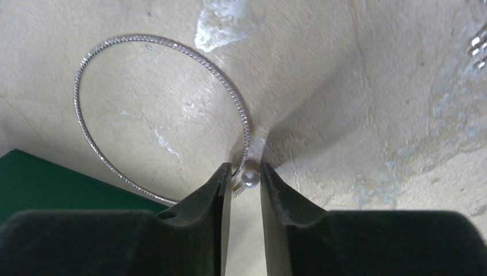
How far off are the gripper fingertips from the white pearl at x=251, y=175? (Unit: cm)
0.6 cm
